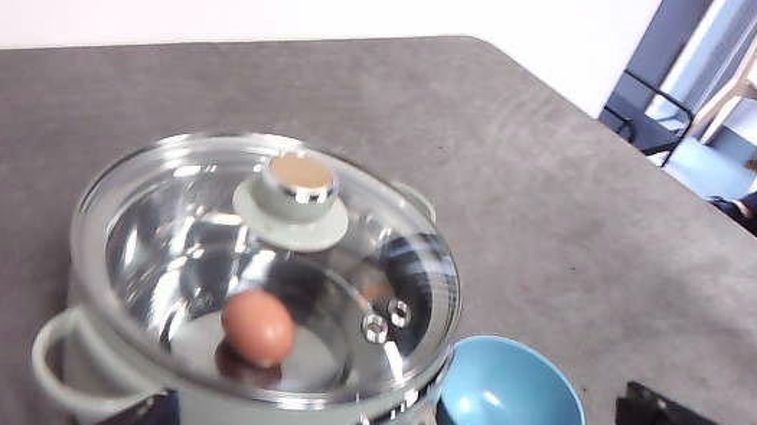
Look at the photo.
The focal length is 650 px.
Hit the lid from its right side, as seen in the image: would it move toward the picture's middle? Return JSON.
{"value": "no"}
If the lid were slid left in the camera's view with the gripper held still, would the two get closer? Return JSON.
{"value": "no"}
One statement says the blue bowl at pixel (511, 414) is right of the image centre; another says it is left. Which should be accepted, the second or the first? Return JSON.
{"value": "the first"}
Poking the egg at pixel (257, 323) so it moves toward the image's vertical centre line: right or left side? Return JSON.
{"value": "left"}
